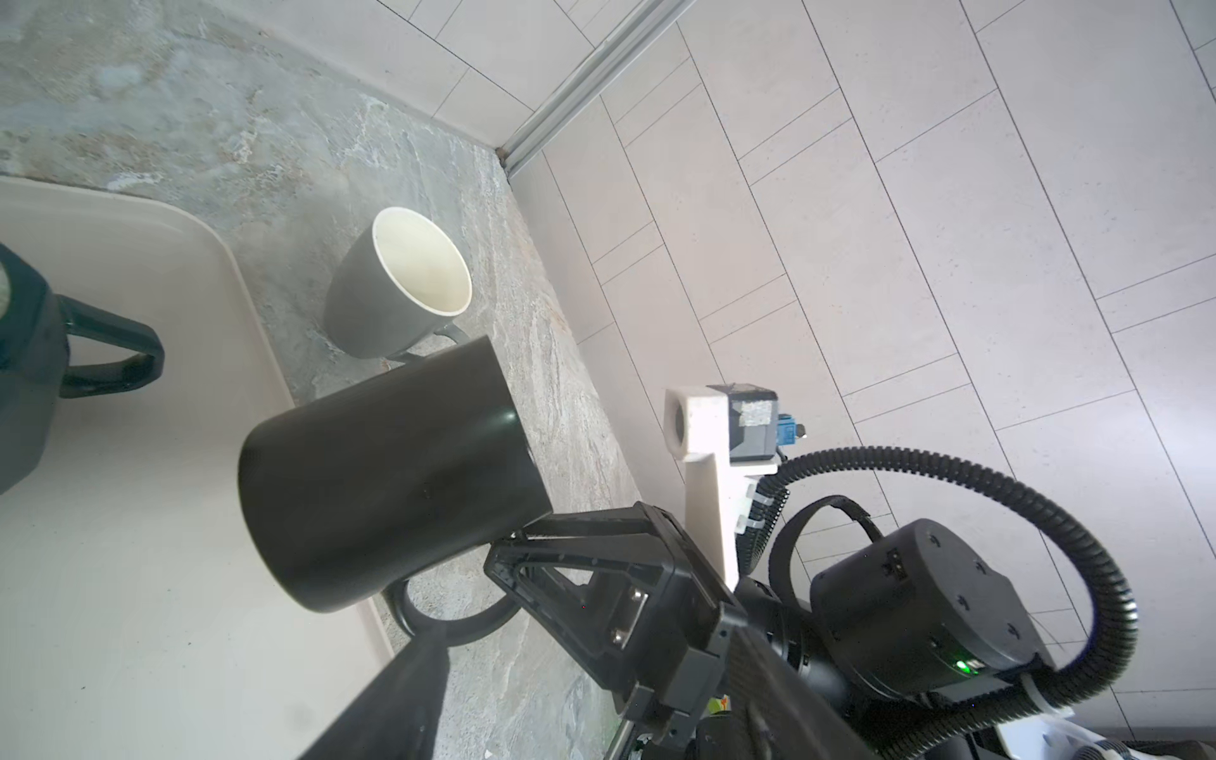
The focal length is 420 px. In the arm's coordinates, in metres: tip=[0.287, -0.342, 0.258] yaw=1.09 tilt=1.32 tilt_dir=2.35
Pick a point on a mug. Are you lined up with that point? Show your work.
Mug: pixel (390, 294)
Going straight down, the gripper lands at: (213, 718)
Error right in the image ≈ -0.031 m, after correcting for the viewing angle (in raw pixels, the point is right of the landing spot)
Error up in the image ≈ 0.214 m
Image right, in the arm's axes = (cos(yaw), sin(yaw)) = (cos(1.09), sin(1.09)) = (0.462, 0.887)
Image up, in the arm's axes = (-sin(yaw), cos(yaw)) = (-0.887, 0.462)
Move = error right · image right + error up · image up = -0.031 · (0.462, 0.887) + 0.214 · (-0.887, 0.462) = (-0.204, 0.071) m
Goal = tip + move = (0.287, -0.342) + (-0.204, 0.071) = (0.083, -0.271) m
Length of the move = √((-0.204)² + 0.071²) = 0.216 m
Lined up (within 0.02 m)? 0.216 ≥ 0.02, so no
